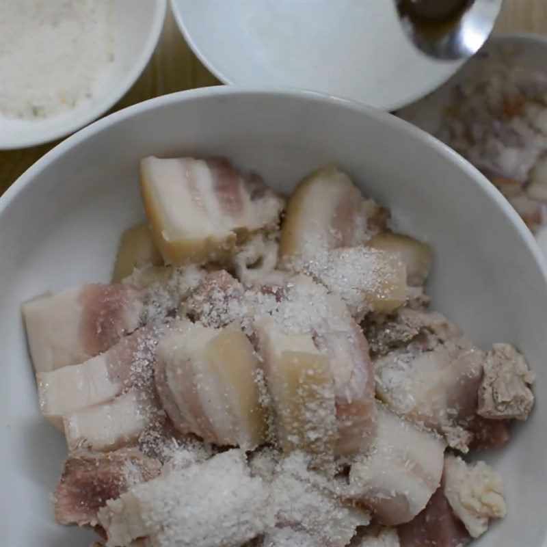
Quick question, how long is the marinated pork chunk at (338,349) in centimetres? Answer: 5.5cm
